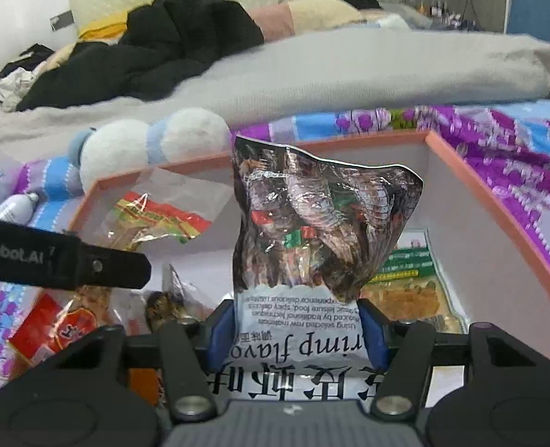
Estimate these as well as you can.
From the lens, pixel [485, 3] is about 51.5 in away.
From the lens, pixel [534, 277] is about 6.7 in away.
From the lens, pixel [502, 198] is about 14.4 in away.
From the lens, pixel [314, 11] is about 37.3 in away.
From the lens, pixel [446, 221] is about 11.4 in away.
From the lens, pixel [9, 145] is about 23.2 in away.
